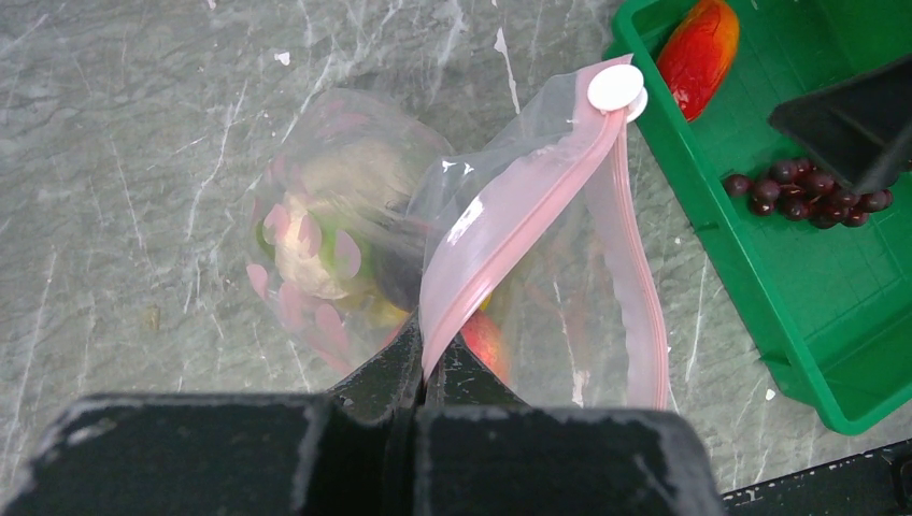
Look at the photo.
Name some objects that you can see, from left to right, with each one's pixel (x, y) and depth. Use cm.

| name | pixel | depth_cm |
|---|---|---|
| red orange mango | [699, 54] | 35.9 |
| green plastic tray | [828, 313] | 41.8 |

